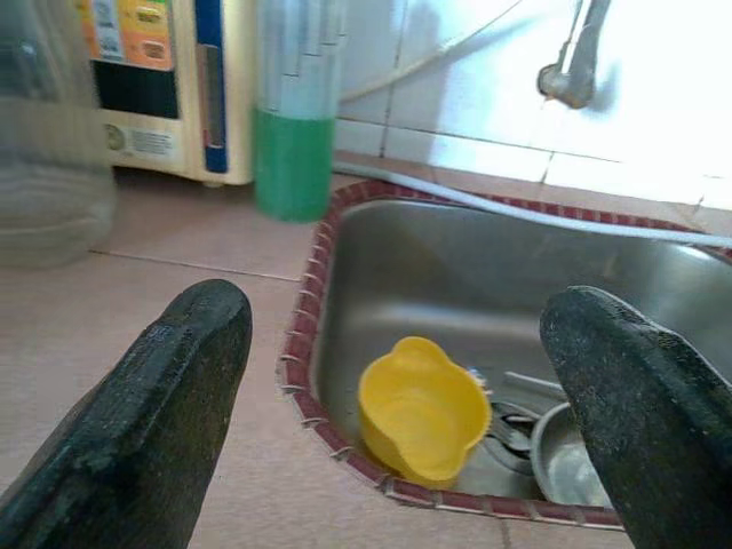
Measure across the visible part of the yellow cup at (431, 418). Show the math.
True size ≈ 10.5 cm
Opposite edges: (362, 372), (474, 447)
Size in pixels = √((474 - 362)² + (447 - 372)²) = 135 px
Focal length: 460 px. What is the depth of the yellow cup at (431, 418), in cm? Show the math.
Distance = focal length × true size / size in pixels = 460 × 10.5 / 135 = 35.8 cm
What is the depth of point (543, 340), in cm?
10.3
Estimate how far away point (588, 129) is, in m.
0.50
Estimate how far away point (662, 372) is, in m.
0.07
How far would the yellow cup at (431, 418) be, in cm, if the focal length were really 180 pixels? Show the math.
Distance = focal length × true size / size in pixels = 180 × 10.5 / 135 = 14.0 cm
